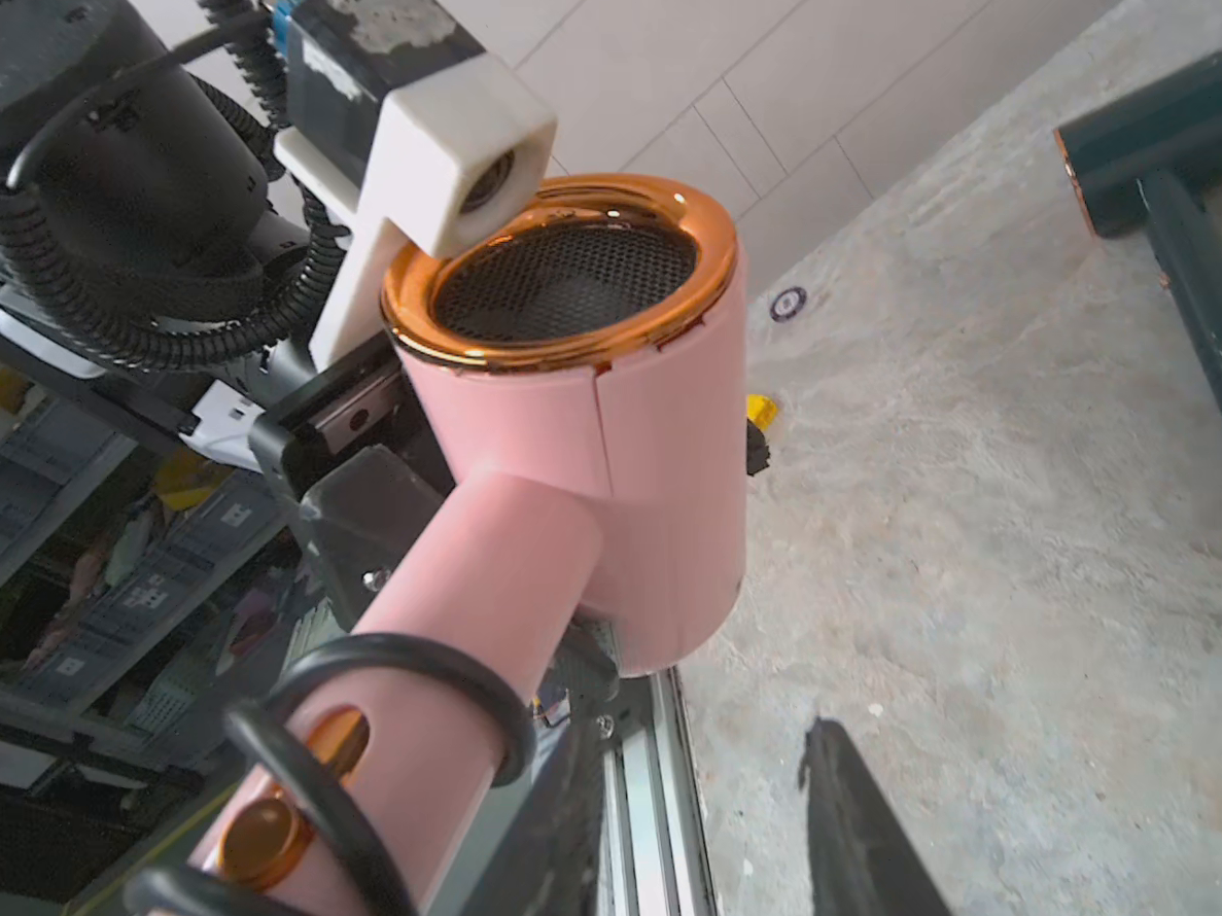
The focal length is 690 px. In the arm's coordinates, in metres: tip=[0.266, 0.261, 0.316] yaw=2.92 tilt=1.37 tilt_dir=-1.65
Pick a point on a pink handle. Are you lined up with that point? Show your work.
Pink handle: at (487, 584)
Going straight down, the gripper lands: below the image
Gap right in the image: about -0.044 m
Gap up in the image: about 0.034 m
Image right, in the arm's axes = (cos(yaw), sin(yaw)) = (cos(2.92), sin(2.92)) = (-0.976, 0.220)
Image up, in the arm's axes = (-sin(yaw), cos(yaw)) = (-0.220, -0.976)
Move = gap right * image right + gap up * image up = -0.044 * (-0.976, 0.220) + 0.034 * (-0.220, -0.976) = (0.035, -0.043) m
New position = tip + move = (0.266, 0.261) + (0.035, -0.043) = (0.301, 0.218) m
Length of the move = sqrt(0.035^2 + (-0.043)^2) = 0.055 m
Lined up (within 0.02 m)? 0.055 >= 0.02, so no
